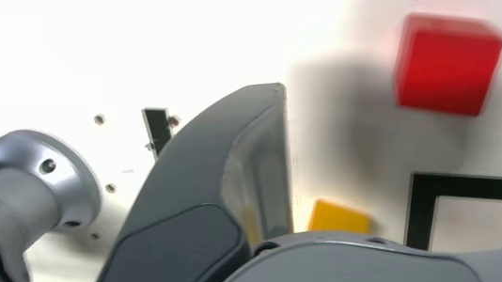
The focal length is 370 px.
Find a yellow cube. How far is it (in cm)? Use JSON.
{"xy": [339, 218], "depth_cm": 26.5}
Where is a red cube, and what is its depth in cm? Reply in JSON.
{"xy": [450, 65], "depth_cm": 16.8}
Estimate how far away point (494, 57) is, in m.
0.162
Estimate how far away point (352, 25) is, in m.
0.211
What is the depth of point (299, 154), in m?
0.257
